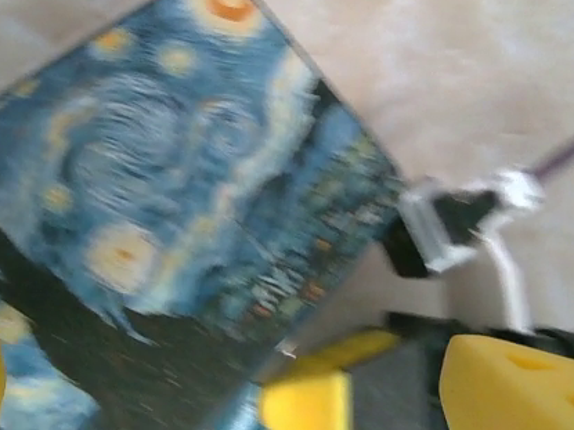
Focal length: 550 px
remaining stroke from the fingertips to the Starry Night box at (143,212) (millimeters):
90
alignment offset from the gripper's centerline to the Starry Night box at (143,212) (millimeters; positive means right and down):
-27, 25
